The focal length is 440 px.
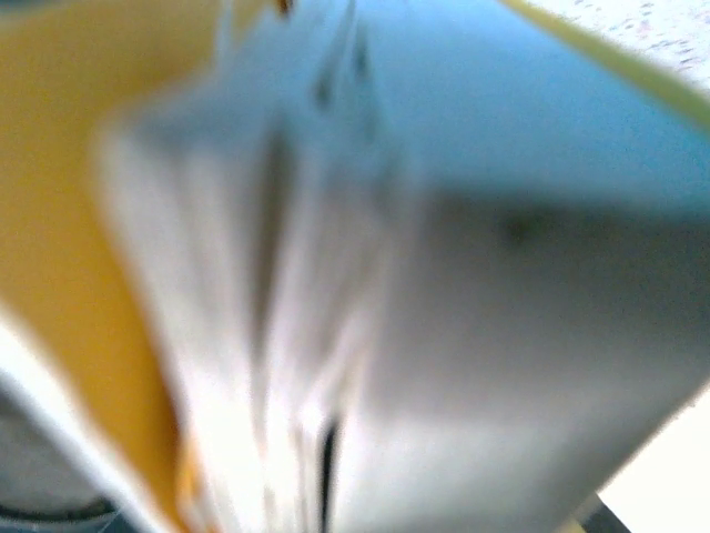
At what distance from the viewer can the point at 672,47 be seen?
220mm

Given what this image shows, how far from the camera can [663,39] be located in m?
0.22
